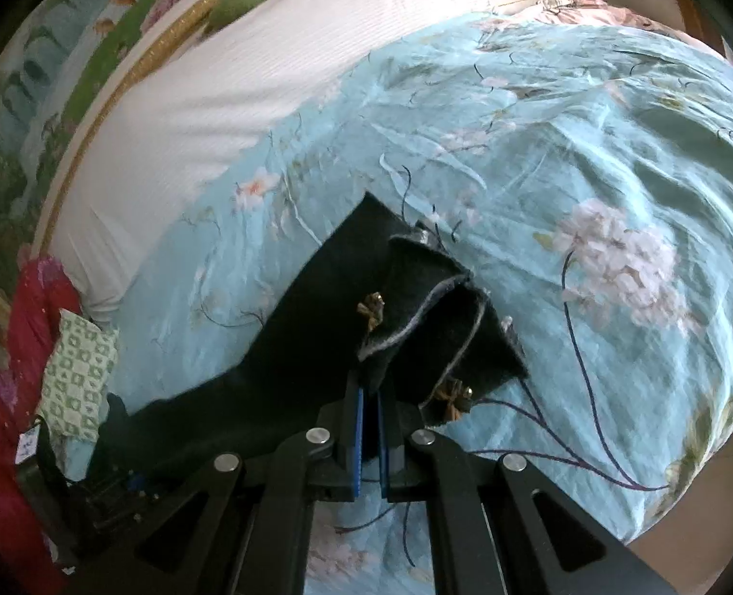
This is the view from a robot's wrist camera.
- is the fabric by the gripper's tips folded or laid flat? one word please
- folded
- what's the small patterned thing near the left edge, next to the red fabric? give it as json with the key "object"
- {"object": "green and white patterned cloth item"}
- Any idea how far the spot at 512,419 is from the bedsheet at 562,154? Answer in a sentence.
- The estimated distance from the bedsheet at 562,154 to the spot at 512,419 is 148 mm.
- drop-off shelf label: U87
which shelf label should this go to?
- it should go to shelf U87.
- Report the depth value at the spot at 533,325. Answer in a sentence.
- The camera's distance to the spot at 533,325 comes out to 108 mm.
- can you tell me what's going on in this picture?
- a robot gripper is at a piece of black fabric lying on a light blue floral sheet, with white and red fabric off to the left.
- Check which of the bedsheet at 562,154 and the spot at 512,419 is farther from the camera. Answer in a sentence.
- Seen from the camera, of the bedsheet at 562,154 and the spot at 512,419 the further one is the bedsheet at 562,154.
